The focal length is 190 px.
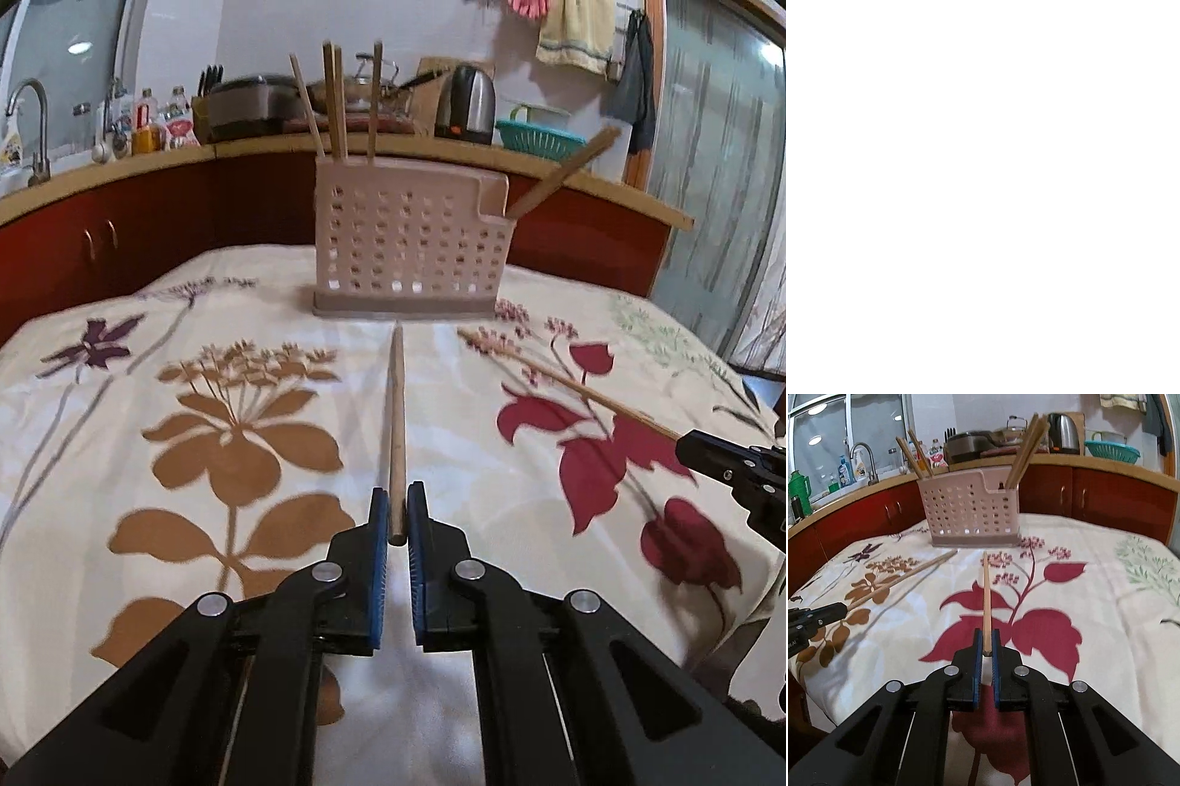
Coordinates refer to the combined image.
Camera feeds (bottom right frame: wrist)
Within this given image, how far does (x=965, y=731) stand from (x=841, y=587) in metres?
0.36

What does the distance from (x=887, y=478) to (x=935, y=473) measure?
0.58m

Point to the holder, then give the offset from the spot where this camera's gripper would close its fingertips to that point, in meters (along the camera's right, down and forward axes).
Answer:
(972, 514), offset (-0.024, -0.168, 0.181)

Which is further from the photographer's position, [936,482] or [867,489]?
[867,489]

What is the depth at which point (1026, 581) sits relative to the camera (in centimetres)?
24.8

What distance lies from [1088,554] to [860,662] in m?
0.38

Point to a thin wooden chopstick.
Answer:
[986,593]

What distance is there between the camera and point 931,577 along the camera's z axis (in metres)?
0.28

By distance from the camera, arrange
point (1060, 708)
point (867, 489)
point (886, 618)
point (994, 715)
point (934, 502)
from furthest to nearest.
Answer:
point (867, 489) > point (934, 502) > point (886, 618) > point (994, 715) > point (1060, 708)

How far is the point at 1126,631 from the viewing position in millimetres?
156

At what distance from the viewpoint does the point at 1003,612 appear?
0.679 feet

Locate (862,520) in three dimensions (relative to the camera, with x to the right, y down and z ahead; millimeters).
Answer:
(-571, -323, 691)

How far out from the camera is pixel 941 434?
3.451ft

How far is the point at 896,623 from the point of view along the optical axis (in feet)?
0.69

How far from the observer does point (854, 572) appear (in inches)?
13.80

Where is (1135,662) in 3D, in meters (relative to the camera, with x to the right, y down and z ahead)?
(0.145, 0.070, 0.125)

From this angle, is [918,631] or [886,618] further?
[886,618]

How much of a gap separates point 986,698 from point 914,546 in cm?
36.9

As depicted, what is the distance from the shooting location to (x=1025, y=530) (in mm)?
395
